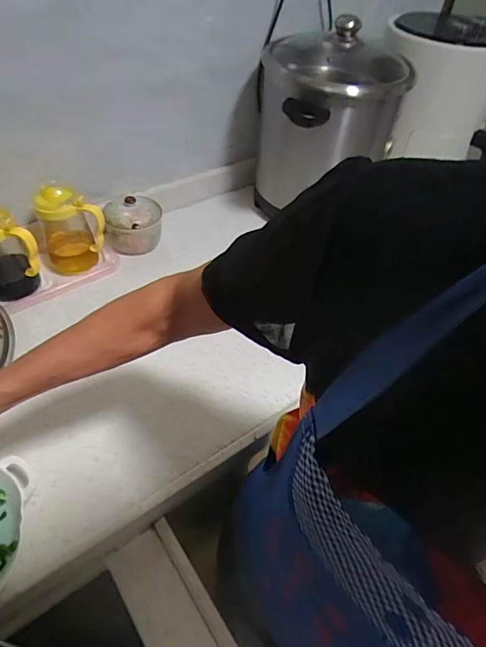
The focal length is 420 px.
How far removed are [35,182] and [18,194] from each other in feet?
0.115

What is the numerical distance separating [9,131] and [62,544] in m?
0.617

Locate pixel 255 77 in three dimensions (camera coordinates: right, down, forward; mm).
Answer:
(25, -514, 880)

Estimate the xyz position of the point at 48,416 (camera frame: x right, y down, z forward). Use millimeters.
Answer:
(-278, 133, 604)

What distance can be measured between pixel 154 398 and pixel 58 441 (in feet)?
0.461

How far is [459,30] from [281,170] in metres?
0.431

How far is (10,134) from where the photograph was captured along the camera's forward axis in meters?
0.679

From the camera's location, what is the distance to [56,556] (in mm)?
481

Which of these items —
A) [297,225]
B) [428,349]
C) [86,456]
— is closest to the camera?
[428,349]

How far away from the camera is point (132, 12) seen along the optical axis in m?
0.692

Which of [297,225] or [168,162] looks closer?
[297,225]

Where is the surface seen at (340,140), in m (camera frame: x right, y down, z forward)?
(0.180, -0.339, 0.779)

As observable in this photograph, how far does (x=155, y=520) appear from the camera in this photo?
553mm

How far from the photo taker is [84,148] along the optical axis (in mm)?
772

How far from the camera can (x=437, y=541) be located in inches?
8.71

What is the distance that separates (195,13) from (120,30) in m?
0.158

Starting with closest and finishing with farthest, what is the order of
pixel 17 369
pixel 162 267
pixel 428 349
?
pixel 428 349 < pixel 17 369 < pixel 162 267

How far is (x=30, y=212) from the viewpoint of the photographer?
781 millimetres

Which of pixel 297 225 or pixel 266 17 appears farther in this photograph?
pixel 266 17

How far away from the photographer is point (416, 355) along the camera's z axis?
211 millimetres

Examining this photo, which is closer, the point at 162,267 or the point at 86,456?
the point at 86,456

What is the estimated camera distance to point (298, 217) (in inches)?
10.60

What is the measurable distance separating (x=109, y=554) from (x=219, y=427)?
0.209 metres
